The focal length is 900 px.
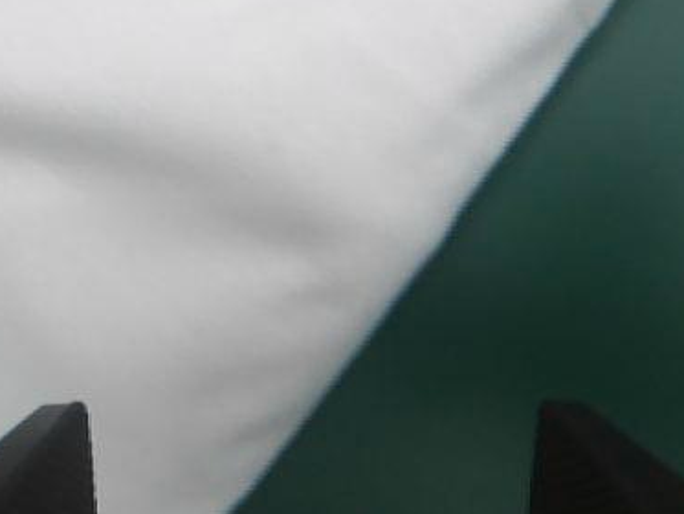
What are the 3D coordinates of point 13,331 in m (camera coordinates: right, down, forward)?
(-0.074, 0.017, 0.203)

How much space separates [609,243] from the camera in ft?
0.554

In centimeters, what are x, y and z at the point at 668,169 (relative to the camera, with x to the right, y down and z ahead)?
(5.8, -1.6, 16.5)

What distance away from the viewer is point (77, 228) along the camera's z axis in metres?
0.196

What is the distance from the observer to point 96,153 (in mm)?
191

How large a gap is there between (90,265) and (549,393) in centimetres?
9.9

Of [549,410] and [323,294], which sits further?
[323,294]

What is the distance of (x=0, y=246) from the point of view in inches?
7.94

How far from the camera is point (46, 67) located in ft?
0.624

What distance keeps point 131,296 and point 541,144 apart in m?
0.091

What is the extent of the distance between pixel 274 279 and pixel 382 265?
0.074 feet

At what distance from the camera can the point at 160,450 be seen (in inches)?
7.69

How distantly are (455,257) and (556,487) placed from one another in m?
0.071

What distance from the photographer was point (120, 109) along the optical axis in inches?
7.29

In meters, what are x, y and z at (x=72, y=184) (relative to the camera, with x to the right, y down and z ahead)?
(-0.059, -0.016, 0.195)

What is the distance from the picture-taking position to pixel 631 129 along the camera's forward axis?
0.166 meters

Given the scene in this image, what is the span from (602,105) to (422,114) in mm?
32

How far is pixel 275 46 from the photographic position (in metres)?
0.177

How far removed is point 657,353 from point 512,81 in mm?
56

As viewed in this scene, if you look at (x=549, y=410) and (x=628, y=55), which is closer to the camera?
(x=549, y=410)

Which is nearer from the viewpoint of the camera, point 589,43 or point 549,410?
point 549,410
